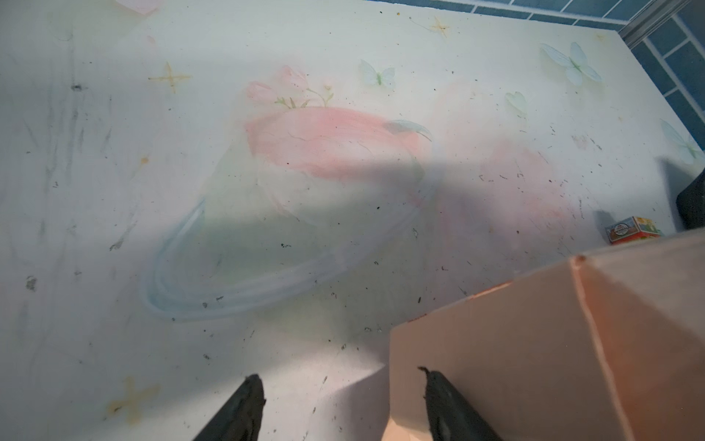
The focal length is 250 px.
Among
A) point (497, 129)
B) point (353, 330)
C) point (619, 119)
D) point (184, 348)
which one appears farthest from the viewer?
point (619, 119)

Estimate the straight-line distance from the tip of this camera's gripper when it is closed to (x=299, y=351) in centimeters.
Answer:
8.1

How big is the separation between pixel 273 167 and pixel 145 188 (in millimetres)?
89

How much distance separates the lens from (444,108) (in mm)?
285

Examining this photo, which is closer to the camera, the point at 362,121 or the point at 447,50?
the point at 362,121

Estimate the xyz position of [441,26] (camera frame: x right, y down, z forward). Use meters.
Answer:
(0.135, -0.272, 0.337)

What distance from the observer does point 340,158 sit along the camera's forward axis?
225 millimetres

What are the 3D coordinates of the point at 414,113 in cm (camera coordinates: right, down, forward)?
(7.8, -12.9, 26.9)

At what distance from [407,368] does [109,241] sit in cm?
19.6

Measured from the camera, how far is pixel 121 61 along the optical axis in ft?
0.657

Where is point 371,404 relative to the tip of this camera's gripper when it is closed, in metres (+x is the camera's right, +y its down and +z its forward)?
(0.020, 0.053, 0.074)

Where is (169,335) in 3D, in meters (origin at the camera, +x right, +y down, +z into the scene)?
(-0.106, 0.054, 0.152)

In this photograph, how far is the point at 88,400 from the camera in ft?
0.438

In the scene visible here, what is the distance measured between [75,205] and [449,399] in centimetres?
23.3

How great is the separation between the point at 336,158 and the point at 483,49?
0.296 metres

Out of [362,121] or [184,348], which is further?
[362,121]

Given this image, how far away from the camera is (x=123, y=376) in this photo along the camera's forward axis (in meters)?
0.141

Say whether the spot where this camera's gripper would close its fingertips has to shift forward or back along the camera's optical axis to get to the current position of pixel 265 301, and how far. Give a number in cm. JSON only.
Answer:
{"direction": "forward", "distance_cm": 7.7}

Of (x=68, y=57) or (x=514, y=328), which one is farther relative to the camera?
(x=68, y=57)

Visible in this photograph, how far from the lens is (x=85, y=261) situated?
153 millimetres

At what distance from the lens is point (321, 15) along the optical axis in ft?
0.919

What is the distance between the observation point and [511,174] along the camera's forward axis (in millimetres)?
278

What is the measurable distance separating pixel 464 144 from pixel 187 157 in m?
0.270

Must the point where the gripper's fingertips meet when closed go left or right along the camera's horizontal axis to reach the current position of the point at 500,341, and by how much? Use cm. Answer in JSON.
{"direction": "right", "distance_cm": 5.0}

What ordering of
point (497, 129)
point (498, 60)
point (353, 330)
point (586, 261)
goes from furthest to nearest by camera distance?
point (498, 60) → point (497, 129) → point (353, 330) → point (586, 261)

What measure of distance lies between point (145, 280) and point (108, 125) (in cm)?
11.5

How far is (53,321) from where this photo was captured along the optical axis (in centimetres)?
14.0
